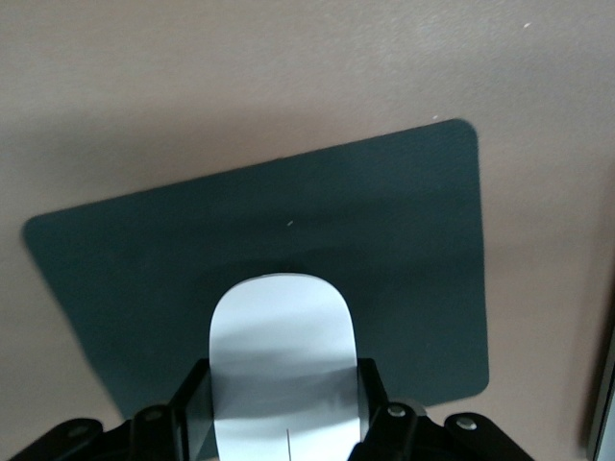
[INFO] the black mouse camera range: black mouse not found
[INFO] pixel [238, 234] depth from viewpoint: 0.17 metres
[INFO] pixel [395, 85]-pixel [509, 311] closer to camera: pixel [395, 85]
